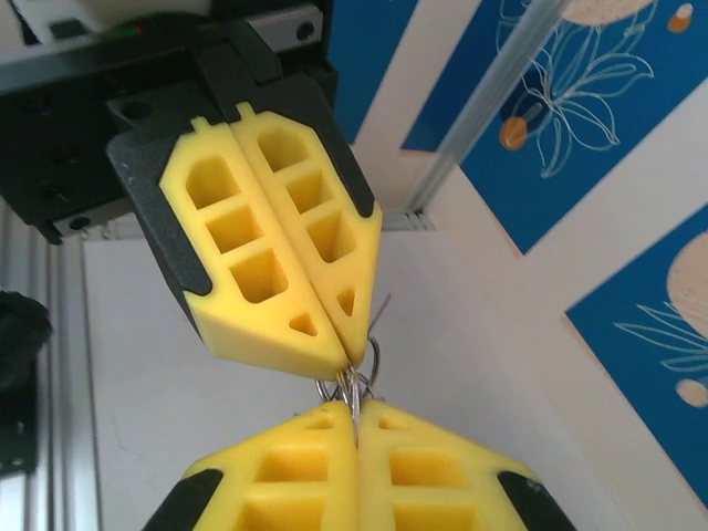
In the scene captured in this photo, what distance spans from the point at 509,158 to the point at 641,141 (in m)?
0.233

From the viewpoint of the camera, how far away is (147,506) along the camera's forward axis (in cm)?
46.1

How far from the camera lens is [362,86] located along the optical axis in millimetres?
721

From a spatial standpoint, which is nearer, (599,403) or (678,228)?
(678,228)

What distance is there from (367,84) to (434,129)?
0.687 feet

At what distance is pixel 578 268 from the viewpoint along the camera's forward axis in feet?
2.366

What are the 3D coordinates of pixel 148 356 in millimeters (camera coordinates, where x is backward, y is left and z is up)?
(-560, 263, -118)

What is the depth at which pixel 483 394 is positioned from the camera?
2.401 ft

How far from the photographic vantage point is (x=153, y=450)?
495 millimetres

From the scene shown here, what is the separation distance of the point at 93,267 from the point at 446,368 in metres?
0.567

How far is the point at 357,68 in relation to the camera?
68.7 cm

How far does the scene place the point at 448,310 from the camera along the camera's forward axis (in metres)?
0.829

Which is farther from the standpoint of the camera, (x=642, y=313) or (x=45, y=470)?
(x=642, y=313)

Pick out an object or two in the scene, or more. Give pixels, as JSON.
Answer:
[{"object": "keyring", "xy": [372, 356]}]

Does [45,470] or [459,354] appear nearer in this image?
[45,470]

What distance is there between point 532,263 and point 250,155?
2.566 ft

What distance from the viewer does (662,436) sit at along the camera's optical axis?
2.056 ft

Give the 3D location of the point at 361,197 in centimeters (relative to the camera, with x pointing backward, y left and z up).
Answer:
(-10.6, -0.2, 1.6)
